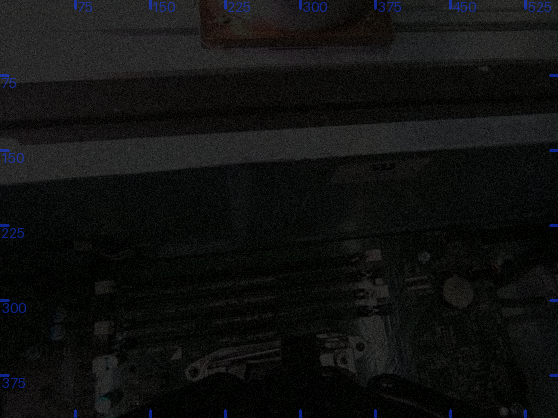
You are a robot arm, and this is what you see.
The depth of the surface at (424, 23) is 29.5 centimeters.
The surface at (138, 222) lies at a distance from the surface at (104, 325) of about 7.1 centimeters.
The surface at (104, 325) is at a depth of 17.3 centimeters.
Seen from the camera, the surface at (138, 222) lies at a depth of 13.7 centimeters.
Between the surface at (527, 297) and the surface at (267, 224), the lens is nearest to the surface at (267, 224).
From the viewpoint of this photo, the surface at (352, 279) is 20.7 centimeters away.
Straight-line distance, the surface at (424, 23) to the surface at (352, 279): 23.6 centimeters.
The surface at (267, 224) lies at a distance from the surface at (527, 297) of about 20.6 centimeters.
